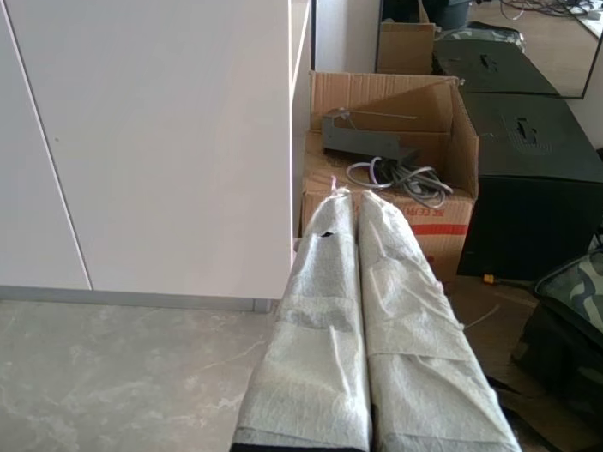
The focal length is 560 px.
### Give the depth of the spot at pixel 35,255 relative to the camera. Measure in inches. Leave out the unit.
36.9

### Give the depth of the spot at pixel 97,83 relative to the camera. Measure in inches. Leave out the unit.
28.8

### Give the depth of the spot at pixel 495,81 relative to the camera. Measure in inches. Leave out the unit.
51.8

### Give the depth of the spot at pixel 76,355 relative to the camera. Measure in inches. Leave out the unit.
39.0

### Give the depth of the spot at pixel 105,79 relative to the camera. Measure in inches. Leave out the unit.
28.6

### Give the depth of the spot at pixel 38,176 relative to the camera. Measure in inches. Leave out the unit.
32.9

